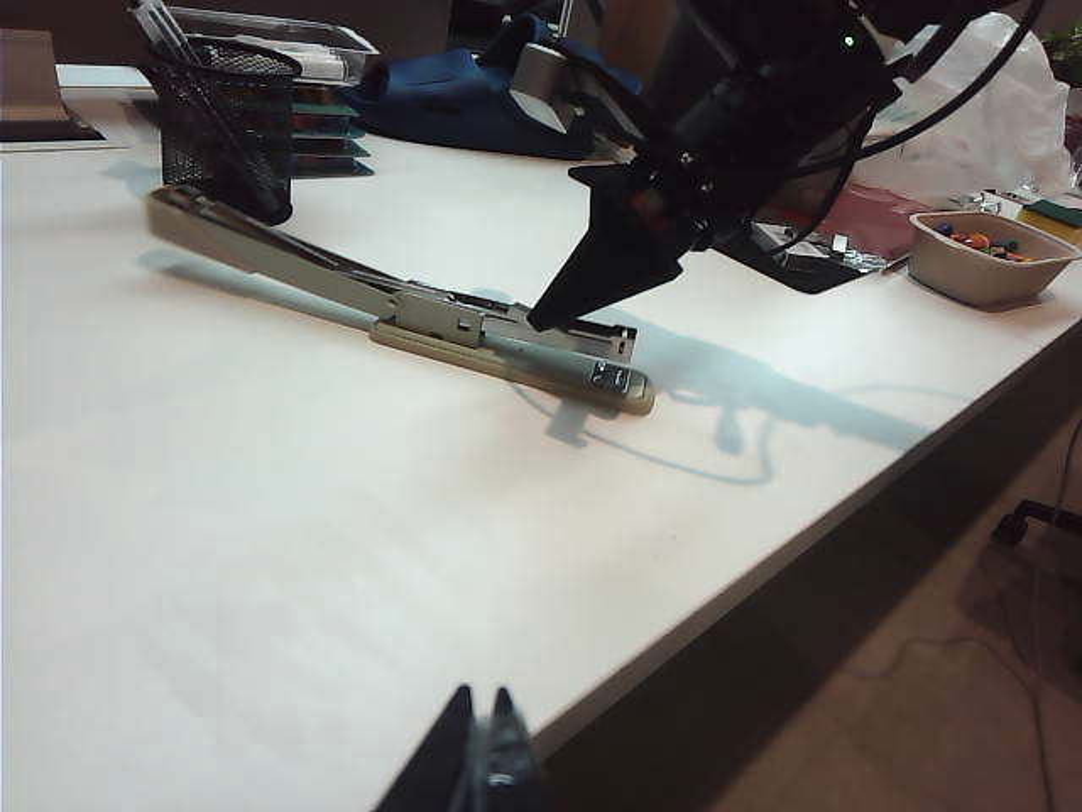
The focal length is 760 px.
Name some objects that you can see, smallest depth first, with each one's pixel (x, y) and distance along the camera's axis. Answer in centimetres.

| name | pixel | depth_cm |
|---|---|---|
| beige long-arm stapler | [587, 361] | 43.2 |
| black mesh pen holder | [227, 119] | 48.3 |
| brown cardboard box | [29, 92] | 59.4 |
| clear plastic tray | [327, 53] | 65.1 |
| beige plastic bowl | [967, 276] | 67.8 |
| blue fabric bag | [455, 98] | 74.2 |
| white plastic bag | [1010, 136] | 92.3 |

